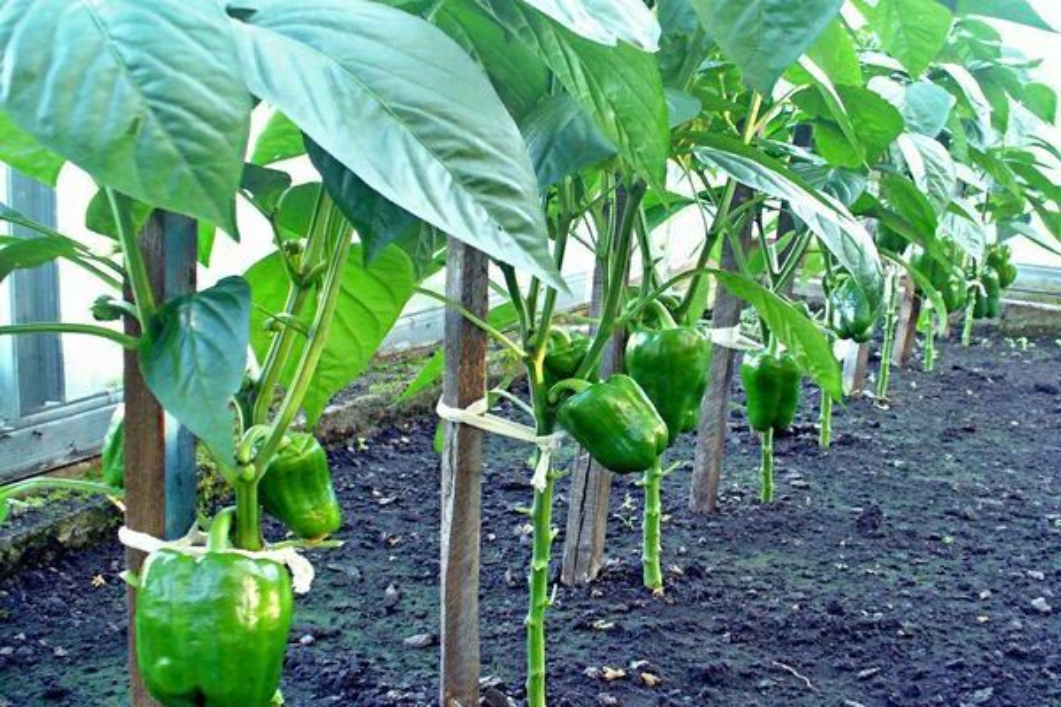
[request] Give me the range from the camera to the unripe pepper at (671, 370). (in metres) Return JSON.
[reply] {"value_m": 1.46}
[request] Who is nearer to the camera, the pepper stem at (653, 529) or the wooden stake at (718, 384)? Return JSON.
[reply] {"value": "pepper stem"}
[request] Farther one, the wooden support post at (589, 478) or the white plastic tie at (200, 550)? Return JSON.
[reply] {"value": "wooden support post"}
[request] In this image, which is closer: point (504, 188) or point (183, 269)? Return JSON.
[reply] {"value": "point (504, 188)"}
